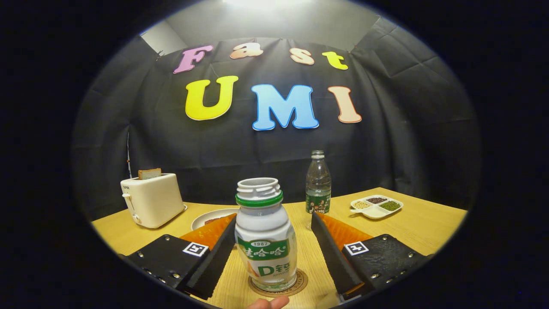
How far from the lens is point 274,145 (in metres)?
0.665

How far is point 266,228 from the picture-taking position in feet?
0.320

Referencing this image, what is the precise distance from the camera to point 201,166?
0.606 metres

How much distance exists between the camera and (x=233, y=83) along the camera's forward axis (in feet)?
2.125

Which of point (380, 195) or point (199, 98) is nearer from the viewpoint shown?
point (380, 195)

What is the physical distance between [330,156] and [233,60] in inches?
35.69

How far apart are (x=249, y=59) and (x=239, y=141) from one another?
640 mm

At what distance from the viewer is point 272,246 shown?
0.308 ft

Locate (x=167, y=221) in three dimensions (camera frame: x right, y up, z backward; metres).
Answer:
(-0.296, -0.189, -0.255)

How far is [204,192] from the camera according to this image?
60.6 centimetres

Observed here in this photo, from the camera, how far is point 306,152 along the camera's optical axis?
0.686m

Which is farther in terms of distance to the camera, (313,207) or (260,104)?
(260,104)

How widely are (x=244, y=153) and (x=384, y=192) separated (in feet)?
2.181

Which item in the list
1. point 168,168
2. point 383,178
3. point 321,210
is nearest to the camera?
point 321,210

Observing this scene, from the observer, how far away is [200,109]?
61.3cm

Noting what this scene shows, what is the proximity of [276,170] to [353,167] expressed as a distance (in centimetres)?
43.3

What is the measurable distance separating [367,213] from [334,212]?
10.3cm

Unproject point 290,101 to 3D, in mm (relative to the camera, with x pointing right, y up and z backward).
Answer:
(67, 351, -684)

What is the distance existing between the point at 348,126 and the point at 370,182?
1.364 ft

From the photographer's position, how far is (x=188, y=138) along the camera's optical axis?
59.7cm

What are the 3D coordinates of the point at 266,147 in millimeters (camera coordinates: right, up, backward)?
(-51, 68, -659)

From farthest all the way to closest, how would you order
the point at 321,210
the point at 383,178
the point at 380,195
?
the point at 383,178, the point at 380,195, the point at 321,210
